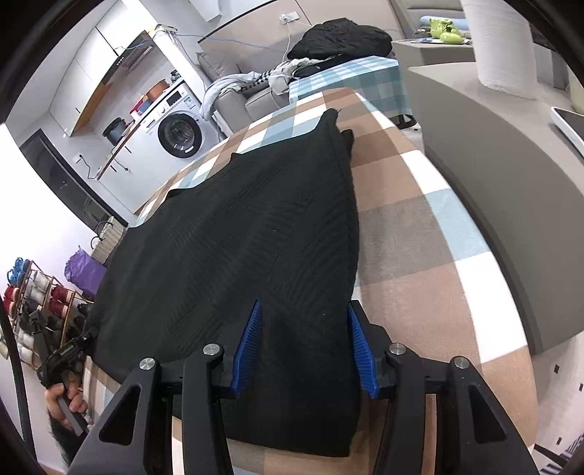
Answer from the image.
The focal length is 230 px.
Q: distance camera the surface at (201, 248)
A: 20.3cm
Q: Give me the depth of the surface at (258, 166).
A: 24.8cm
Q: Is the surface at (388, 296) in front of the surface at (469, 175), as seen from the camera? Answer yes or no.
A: yes
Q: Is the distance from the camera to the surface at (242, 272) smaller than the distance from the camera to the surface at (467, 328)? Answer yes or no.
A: no
